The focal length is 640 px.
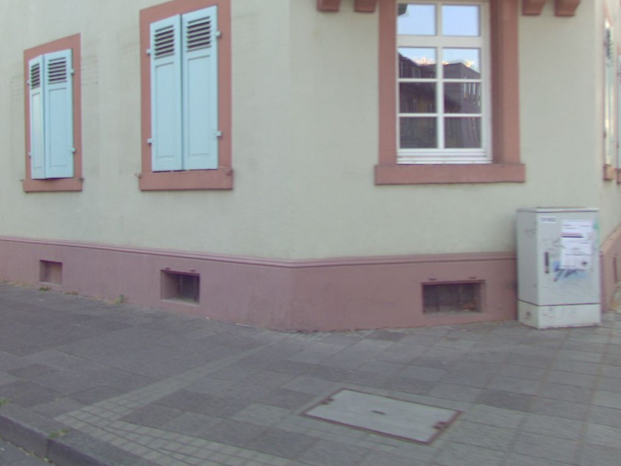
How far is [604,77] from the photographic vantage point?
6474 millimetres

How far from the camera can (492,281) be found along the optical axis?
242 inches

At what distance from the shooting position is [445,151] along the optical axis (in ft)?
20.5

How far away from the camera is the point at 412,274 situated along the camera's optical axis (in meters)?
5.98

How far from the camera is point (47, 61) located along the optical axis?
26.2 feet

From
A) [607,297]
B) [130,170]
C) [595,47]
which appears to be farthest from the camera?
[130,170]

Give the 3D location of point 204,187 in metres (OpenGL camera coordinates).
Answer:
(-1.08, 0.45, -6.38)

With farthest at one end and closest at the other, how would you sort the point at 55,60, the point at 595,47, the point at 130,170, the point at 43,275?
the point at 43,275
the point at 55,60
the point at 130,170
the point at 595,47

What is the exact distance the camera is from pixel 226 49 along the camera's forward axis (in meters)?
6.10

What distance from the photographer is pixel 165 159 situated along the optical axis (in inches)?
266

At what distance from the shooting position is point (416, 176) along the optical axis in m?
5.96

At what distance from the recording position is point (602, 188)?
643 centimetres

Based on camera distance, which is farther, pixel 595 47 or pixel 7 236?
pixel 7 236

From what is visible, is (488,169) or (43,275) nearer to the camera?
(488,169)

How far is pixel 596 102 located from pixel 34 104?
6728 millimetres

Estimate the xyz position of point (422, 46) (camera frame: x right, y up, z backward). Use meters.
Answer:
(1.05, 1.73, -6.10)

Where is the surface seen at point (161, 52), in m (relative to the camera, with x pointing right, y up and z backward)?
(-1.60, 1.89, -6.65)

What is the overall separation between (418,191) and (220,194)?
1.91 m

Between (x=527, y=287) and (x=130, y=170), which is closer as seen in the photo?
(x=527, y=287)

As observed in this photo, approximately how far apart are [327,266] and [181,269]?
1.72 meters

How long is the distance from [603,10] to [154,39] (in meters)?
4.56

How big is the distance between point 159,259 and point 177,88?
182 centimetres

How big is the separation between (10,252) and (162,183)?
351cm
